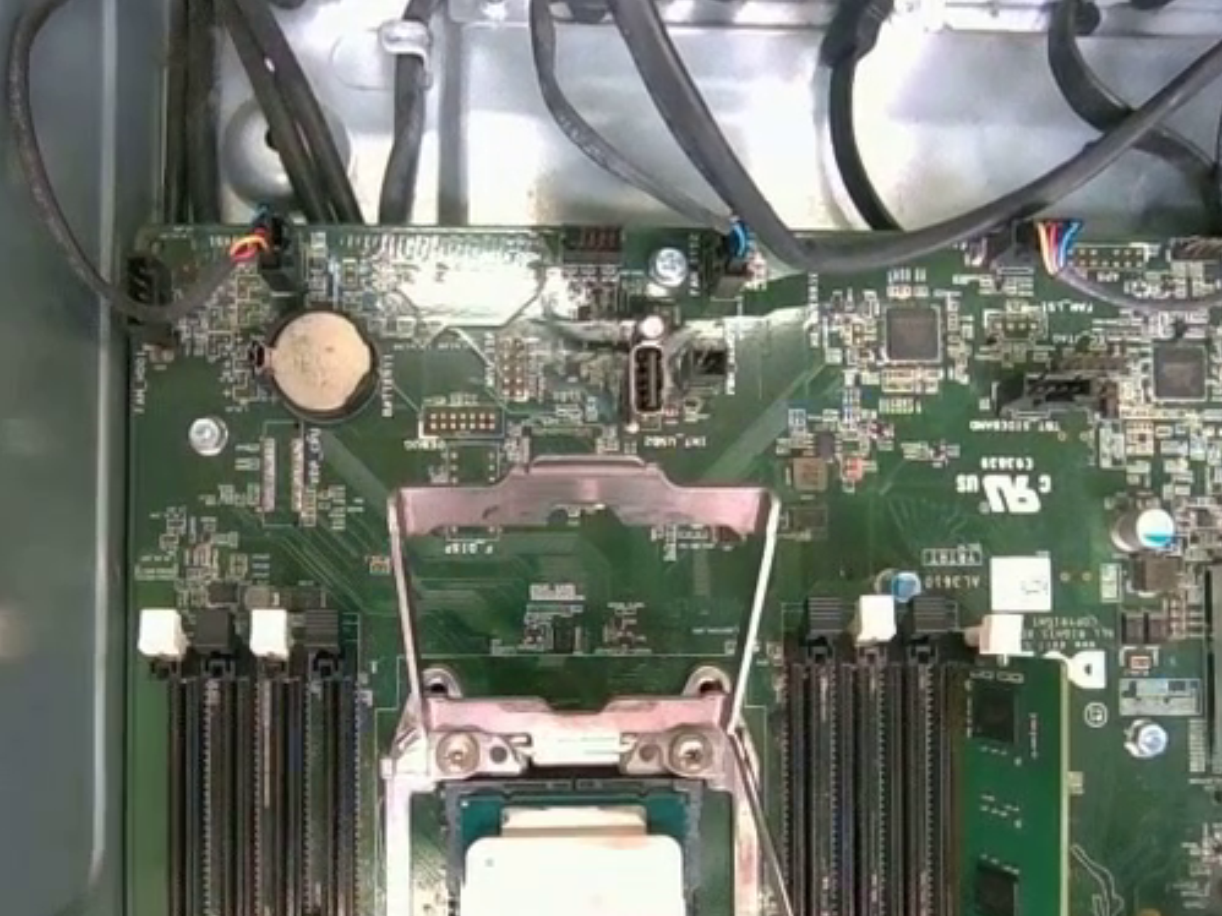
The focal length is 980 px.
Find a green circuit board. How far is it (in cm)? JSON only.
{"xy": [946, 503], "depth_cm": 20.3}
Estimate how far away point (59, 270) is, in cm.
17.4
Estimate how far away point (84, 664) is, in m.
0.183
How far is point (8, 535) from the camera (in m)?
0.157
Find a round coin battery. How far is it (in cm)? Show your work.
Location: (314, 361)
Edges: (281, 318), (362, 407)
Size in the image = sqrt((362 - 281)^2 + (407 - 318)^2) = 120 px
True size: about 2.4 cm
Depth = focal length * true size / size in the image = 980 * 2.4 / 120 = 19.6 cm
